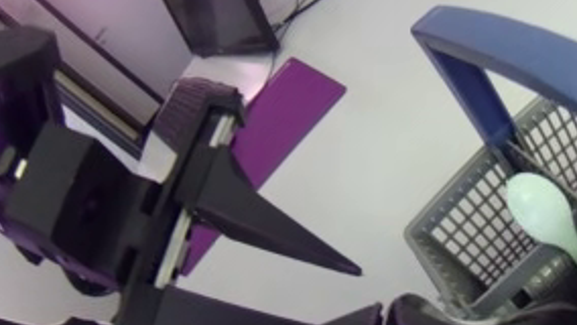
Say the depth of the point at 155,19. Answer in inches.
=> 157.2 in
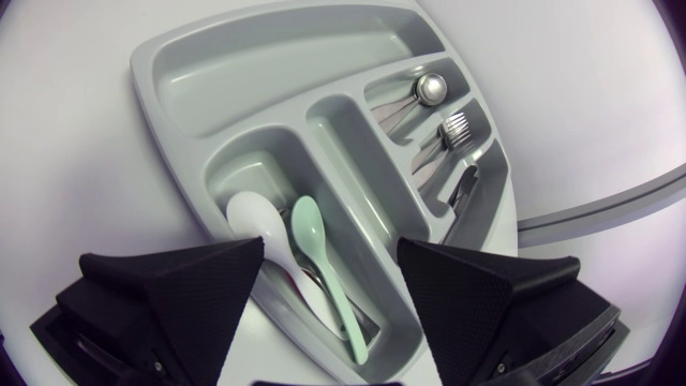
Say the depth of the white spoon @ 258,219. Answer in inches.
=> 4.9 in
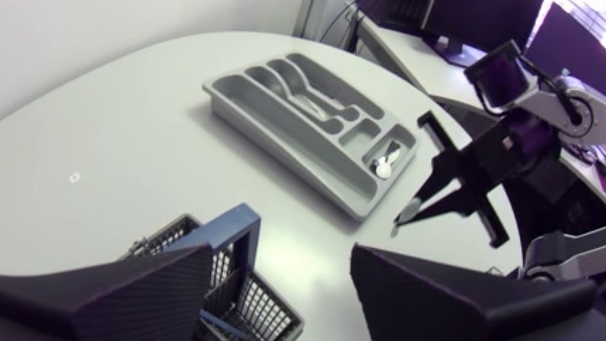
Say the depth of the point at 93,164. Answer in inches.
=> 16.6 in
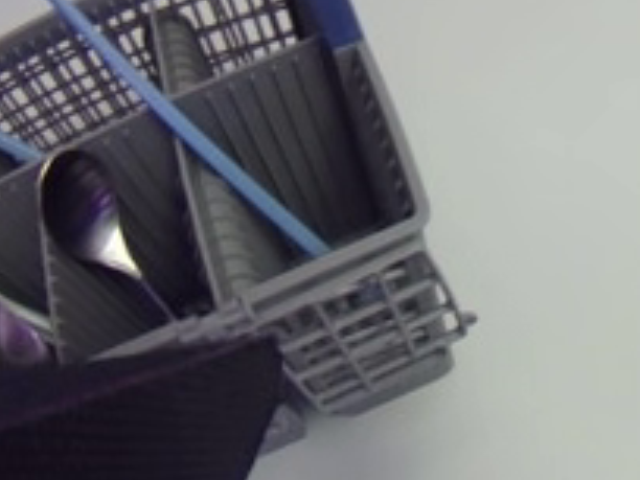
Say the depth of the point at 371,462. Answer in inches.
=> 10.3 in
